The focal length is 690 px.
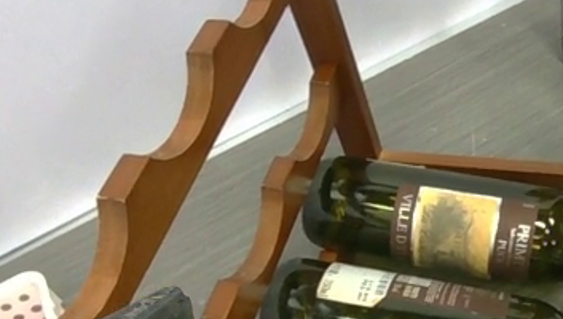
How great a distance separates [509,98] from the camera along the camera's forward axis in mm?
635

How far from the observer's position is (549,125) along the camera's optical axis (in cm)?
59.8

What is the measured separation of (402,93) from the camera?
685mm

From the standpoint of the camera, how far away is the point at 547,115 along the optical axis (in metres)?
0.606

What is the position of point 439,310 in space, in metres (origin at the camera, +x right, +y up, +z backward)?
(0.100, -0.095, -0.420)

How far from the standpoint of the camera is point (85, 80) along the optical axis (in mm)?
651

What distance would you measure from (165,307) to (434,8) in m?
0.643

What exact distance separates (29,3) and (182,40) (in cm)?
12.5

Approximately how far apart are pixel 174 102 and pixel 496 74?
312mm

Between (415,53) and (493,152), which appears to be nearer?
(493,152)

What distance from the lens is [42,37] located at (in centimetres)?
61.8

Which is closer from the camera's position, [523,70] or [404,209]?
[404,209]

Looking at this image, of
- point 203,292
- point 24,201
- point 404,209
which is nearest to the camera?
point 404,209

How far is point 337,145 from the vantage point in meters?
0.668

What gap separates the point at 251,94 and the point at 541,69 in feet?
0.943

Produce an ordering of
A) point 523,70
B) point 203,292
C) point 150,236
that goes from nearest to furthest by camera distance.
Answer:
point 150,236
point 203,292
point 523,70

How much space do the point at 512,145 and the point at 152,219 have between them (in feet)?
1.231

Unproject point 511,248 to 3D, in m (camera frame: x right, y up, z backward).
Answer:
(0.158, -0.060, -0.452)

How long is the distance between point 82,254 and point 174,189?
1.183 feet

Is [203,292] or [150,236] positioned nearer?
[150,236]

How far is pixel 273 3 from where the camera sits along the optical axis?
0.422 m

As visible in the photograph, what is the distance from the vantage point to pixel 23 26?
60.8 centimetres

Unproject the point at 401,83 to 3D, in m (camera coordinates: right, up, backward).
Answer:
(0.122, 0.076, -0.694)
